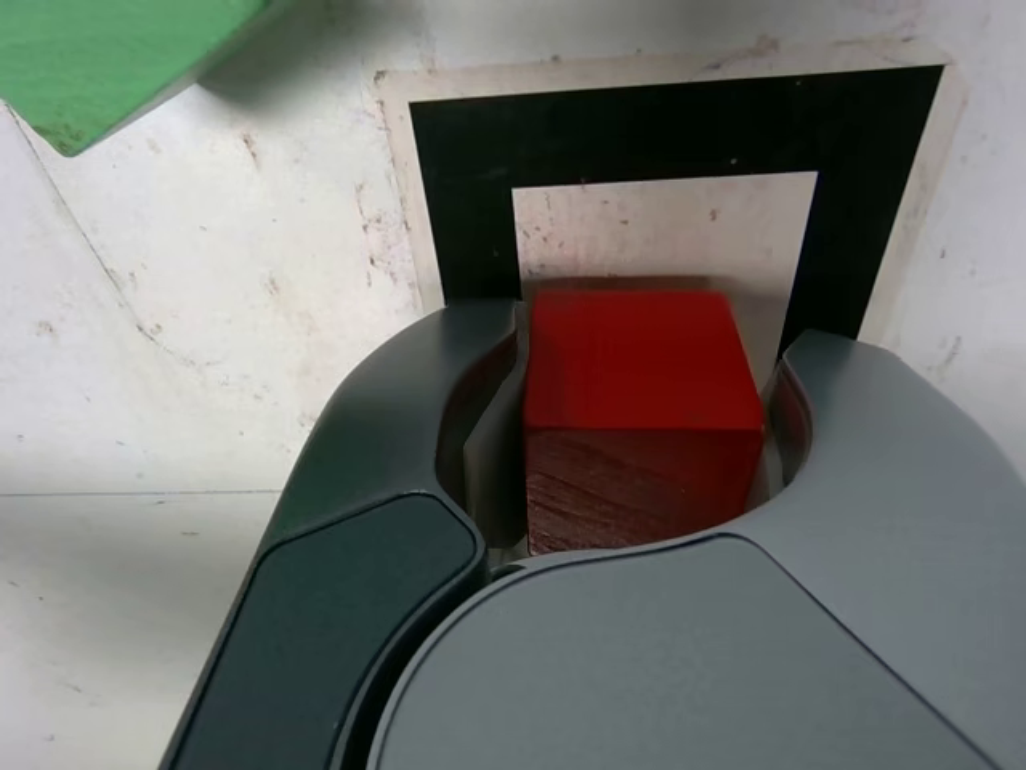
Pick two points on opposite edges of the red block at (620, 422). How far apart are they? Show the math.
True size: about 3.8 cm
Edges: (525, 422), (762, 422)
Size in the image = 762 - 525 = 237 px
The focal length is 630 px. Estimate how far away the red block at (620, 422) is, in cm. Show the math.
Distance = focal length * true size / size in the image = 630 * 3.8 / 237 = 10.1 cm
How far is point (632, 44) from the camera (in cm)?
11.1
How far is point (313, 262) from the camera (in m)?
0.142
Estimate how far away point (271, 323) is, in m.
0.153
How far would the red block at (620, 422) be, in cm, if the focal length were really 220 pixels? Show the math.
Distance = focal length * true size / size in the image = 220 * 3.8 / 237 = 3.5 cm
